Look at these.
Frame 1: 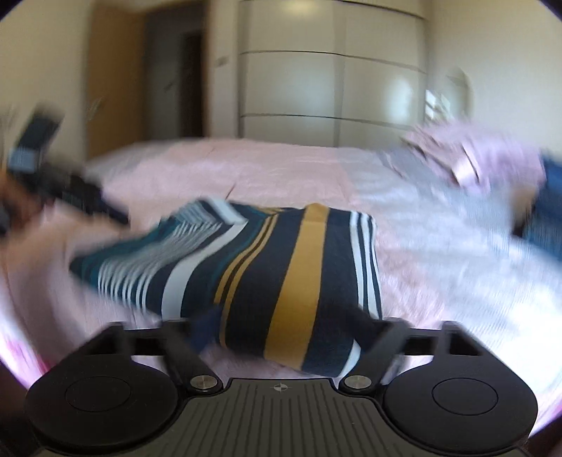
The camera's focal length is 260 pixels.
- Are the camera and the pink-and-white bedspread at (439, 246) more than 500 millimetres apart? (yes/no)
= No.
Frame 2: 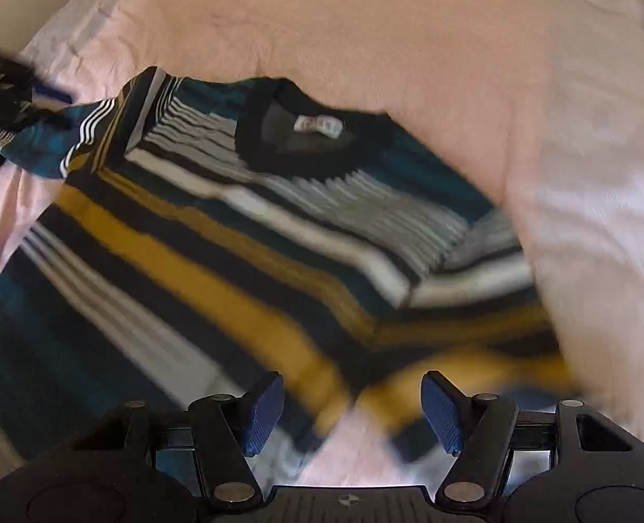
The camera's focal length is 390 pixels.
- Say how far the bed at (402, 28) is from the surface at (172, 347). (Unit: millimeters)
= 429
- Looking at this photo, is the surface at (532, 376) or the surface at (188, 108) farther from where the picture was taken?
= surface at (188, 108)
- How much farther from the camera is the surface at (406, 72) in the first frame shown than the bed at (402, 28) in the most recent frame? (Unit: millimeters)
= 1420
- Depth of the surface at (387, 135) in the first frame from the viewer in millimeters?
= 2152
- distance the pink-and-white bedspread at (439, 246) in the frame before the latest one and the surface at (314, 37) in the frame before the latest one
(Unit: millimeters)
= 2402
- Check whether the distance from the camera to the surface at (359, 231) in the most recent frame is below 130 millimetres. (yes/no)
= No.
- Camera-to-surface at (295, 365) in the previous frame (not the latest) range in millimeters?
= 176
